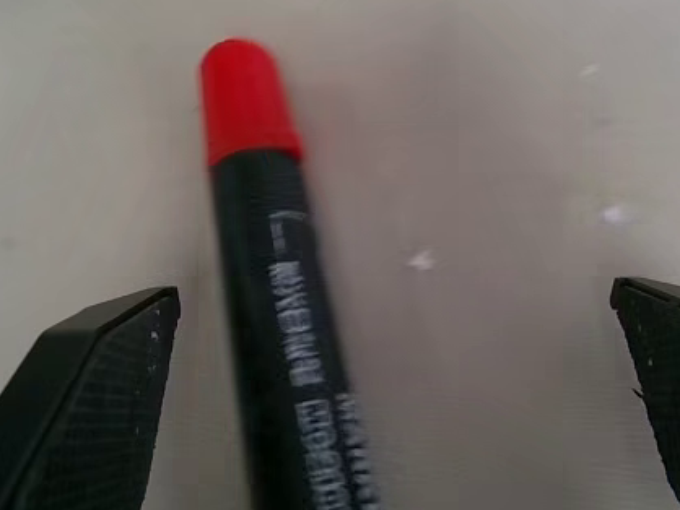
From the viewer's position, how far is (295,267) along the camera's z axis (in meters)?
0.111

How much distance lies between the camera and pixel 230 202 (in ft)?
0.385

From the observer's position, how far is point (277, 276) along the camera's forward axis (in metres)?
0.109

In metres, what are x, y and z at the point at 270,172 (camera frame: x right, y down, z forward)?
(-0.013, -0.015, 0.119)

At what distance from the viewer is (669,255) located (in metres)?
0.120

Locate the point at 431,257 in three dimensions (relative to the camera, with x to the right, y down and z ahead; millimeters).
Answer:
(18, 0, 124)

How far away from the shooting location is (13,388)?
0.066 metres

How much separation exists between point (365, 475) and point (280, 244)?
41 millimetres

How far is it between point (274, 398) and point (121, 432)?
28 mm

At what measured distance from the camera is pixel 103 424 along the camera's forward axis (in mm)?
72

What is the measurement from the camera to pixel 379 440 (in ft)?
0.358

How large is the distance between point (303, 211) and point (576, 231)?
5.4 cm

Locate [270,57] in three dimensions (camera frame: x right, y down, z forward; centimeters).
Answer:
(-1.5, -4.4, 14.1)

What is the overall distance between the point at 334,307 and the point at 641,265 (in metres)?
0.059

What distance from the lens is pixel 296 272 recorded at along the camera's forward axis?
11.0 centimetres

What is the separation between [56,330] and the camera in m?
0.076

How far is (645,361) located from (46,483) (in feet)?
0.255
